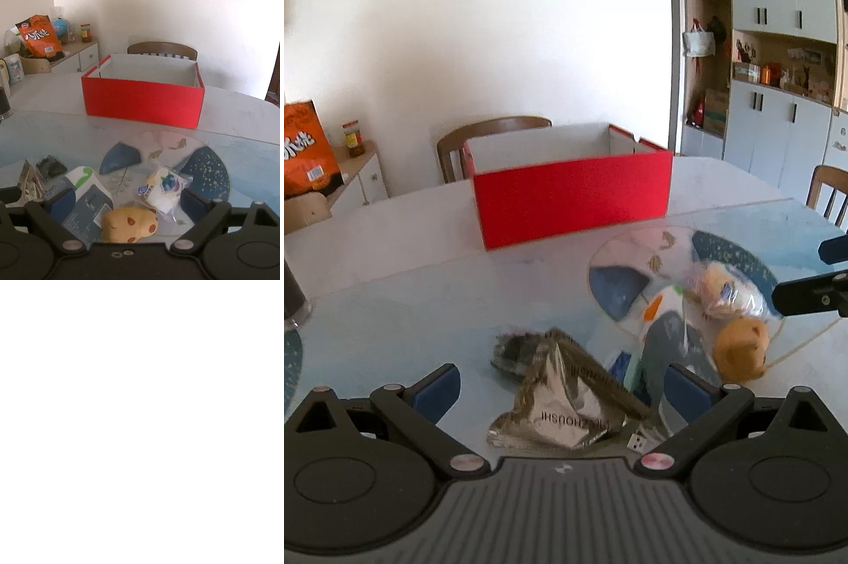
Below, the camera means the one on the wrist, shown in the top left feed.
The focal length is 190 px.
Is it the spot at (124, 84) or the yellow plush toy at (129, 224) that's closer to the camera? Looks like the yellow plush toy at (129, 224).
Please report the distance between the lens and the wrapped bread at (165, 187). That's 25.3cm.
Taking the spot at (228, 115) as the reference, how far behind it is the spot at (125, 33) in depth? Around 64.6cm deeper.
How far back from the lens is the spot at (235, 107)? Roughly 53.2cm from the viewpoint.
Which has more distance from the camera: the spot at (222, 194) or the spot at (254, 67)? The more distant is the spot at (254, 67).
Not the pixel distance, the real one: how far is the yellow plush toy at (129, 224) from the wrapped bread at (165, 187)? About 7.2cm apart.
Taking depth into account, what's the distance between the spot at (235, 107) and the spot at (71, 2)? roughly 127.0cm
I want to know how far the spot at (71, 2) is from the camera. Close to 101.6cm.
